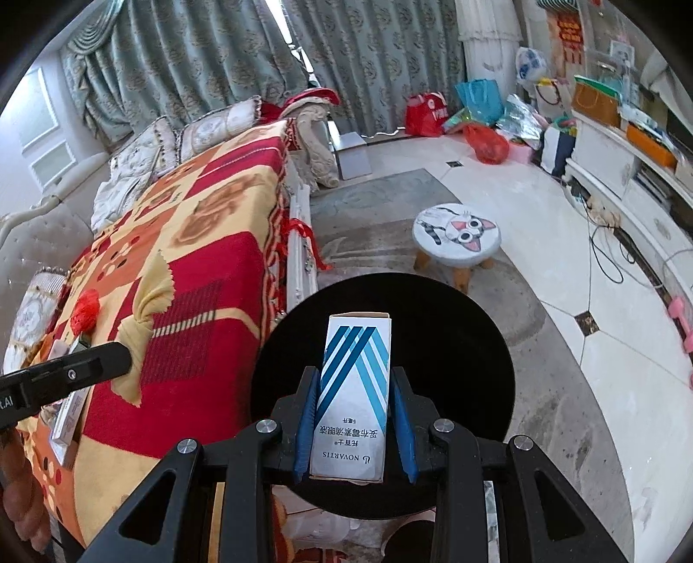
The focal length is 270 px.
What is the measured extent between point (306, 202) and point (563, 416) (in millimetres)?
1156

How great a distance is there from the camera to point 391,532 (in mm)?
437

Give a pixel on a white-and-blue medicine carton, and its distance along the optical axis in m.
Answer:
(353, 389), 0.103 m

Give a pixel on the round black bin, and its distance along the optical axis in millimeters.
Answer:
(433, 328), 234 millimeters

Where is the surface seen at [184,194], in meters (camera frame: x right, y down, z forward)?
(-0.411, -0.283, 0.534)

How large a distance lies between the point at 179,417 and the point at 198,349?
67mm

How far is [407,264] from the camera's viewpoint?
89.3cm

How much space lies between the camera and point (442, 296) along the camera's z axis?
22.2 centimetres

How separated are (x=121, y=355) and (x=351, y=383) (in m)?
0.125

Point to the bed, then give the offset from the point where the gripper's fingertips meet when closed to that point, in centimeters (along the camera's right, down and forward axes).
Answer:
[195, 259], offset (-20.7, -10.1, 18.5)

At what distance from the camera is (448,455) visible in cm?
6.4

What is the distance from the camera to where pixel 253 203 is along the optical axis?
1.226 ft

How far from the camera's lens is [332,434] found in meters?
0.096

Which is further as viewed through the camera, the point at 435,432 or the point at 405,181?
the point at 405,181

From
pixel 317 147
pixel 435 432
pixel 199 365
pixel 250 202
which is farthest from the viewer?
pixel 317 147

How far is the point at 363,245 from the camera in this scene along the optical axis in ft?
3.257

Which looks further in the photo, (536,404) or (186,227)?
(536,404)

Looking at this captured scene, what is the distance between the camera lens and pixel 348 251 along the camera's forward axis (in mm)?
988

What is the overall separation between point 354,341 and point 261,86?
1.963m

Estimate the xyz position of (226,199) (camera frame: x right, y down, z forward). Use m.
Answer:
(-0.216, -0.192, 0.410)
